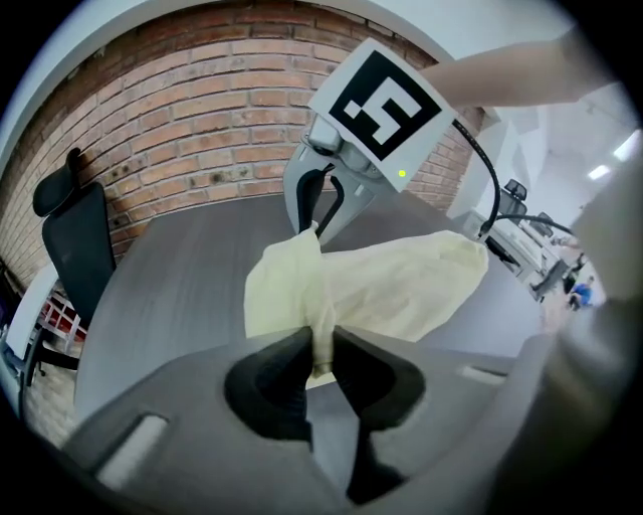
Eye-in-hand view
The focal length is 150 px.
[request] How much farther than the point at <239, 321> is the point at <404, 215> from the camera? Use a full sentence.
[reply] The depth gap between the point at <239, 321> and the farther point at <404, 215> is 0.301 m.
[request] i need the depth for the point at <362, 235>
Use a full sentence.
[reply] Seen from the camera, the point at <362, 235> lies at a depth of 0.377 m.
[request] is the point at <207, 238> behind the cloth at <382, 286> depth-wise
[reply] yes
